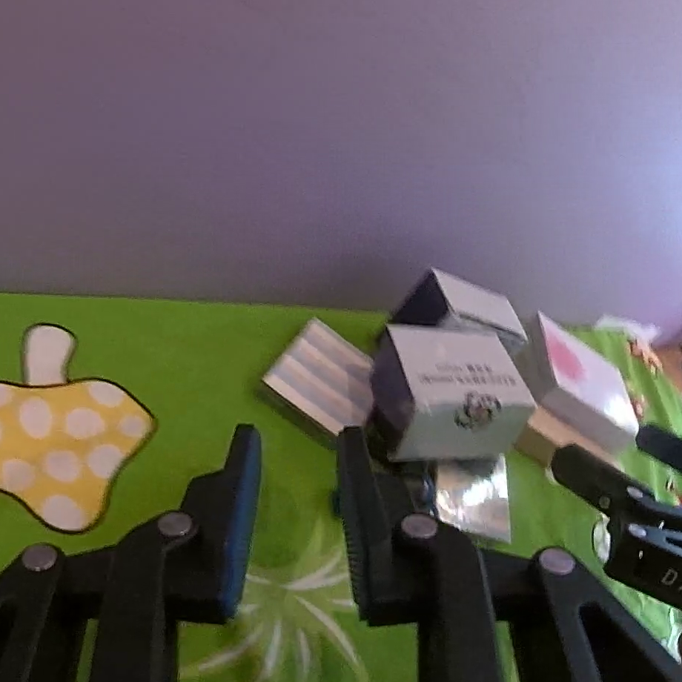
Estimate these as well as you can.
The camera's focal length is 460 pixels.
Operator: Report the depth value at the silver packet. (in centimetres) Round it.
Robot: 17cm.
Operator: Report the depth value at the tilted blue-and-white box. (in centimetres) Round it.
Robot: 14cm.
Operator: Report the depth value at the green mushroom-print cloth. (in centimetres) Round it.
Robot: 16cm.
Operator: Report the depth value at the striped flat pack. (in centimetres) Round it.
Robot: 18cm.
